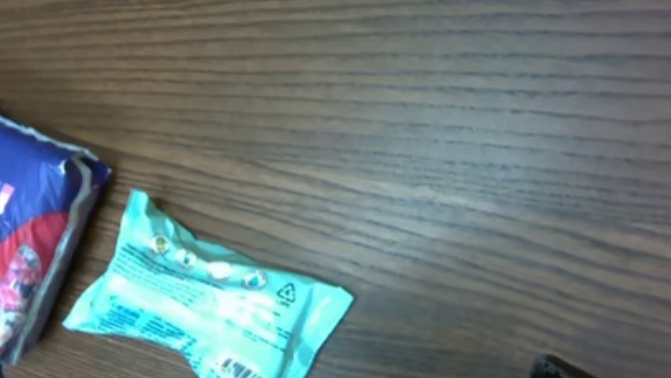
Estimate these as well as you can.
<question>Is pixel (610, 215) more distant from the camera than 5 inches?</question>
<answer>yep</answer>
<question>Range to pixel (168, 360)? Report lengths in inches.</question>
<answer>11 inches</answer>
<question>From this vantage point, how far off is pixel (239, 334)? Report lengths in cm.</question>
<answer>25 centimetres</answer>
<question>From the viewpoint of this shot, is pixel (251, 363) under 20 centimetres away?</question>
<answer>nope</answer>
